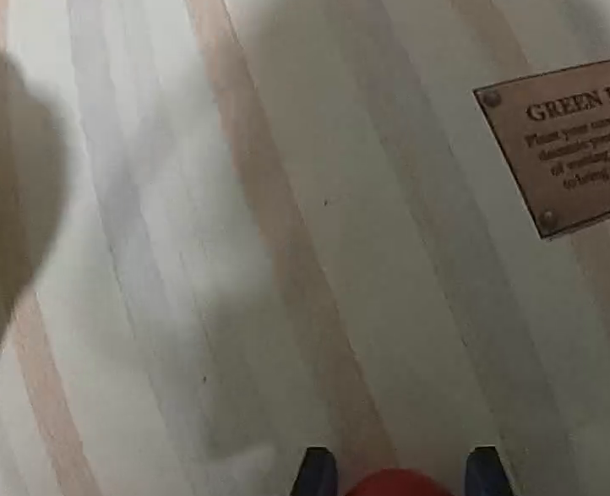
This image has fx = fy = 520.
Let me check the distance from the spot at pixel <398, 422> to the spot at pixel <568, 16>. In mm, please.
137 mm
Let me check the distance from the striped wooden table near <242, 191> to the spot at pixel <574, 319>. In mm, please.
95 mm
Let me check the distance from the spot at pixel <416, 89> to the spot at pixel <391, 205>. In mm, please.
36 mm
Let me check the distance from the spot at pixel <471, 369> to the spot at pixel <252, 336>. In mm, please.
56 mm
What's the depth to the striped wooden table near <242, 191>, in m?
0.138 m
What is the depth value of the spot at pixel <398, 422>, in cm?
12.2 cm
